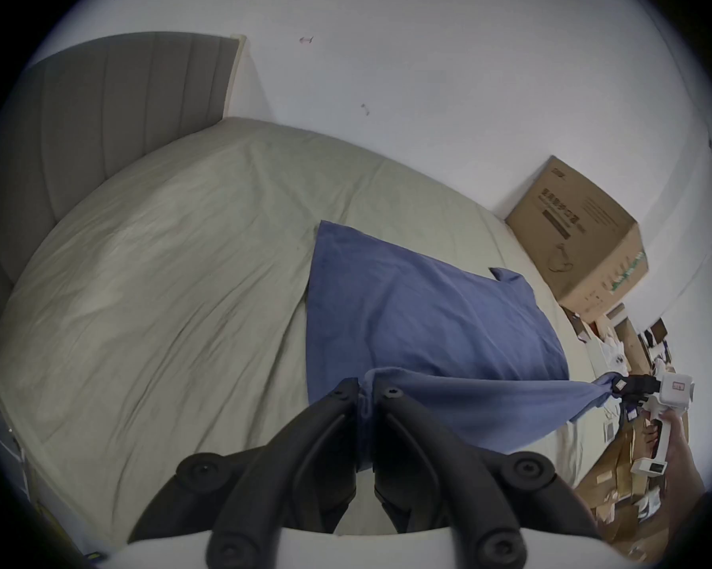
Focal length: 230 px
Query: Roughly how far is the spot at column 311, row 382 from the spot at column 354, row 122 in the actual scene?
Result: About 954 millimeters
Query: What's the depth of the spot at column 354, row 122 in this frame?
Result: About 776 millimeters
Query: Estimate the camera's range to the spot at column 373, row 204.
Result: About 506 millimeters
Query: Would you say the spot at column 304, row 367 is behind the spot at column 234, row 248, depth-wise, from the camera's view? (yes/no)
Result: No
